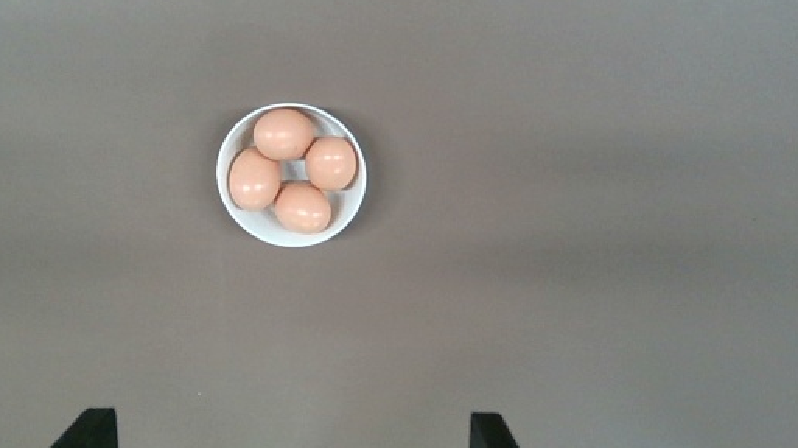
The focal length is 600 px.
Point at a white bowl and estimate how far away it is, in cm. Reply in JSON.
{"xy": [263, 226], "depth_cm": 49.8}
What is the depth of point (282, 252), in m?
0.553
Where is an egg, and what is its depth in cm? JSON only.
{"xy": [252, 181], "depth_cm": 47.5}
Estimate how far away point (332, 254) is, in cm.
55.1
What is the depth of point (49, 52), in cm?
50.0
